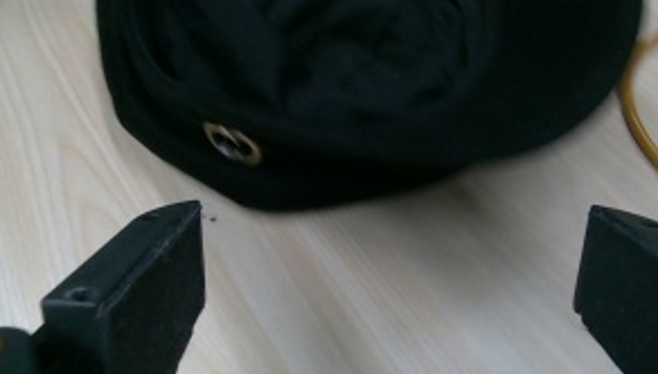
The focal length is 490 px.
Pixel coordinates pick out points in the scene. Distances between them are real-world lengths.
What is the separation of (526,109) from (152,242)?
15.2 centimetres

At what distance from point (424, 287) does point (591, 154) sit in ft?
0.349

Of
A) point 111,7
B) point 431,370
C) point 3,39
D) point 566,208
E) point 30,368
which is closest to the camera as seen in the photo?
point 30,368

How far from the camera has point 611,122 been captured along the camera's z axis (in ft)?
0.770

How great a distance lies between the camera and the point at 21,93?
0.261 metres

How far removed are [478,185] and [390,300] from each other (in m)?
0.068

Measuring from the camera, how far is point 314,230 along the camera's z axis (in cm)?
20.5

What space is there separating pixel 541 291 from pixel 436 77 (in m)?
0.104

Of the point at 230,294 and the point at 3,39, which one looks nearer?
the point at 230,294

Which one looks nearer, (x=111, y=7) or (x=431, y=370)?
(x=431, y=370)

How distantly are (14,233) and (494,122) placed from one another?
202mm

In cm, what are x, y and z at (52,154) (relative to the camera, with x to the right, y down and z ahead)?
(-13.1, -1.6, 23.6)

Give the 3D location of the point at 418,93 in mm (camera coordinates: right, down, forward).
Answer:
(40, -42, 221)

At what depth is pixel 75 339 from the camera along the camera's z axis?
6.4 centimetres

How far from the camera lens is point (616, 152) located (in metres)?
0.224

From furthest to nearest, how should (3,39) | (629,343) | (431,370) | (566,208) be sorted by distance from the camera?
(3,39) → (566,208) → (431,370) → (629,343)

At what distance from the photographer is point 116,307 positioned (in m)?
0.066

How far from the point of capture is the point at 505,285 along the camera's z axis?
7.41 inches

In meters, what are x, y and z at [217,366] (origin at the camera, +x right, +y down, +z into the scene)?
(-0.039, 0.064, 0.174)

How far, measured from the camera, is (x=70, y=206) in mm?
218

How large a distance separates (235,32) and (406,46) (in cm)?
8.0

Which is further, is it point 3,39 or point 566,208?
point 3,39

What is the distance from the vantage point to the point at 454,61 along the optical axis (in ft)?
0.736
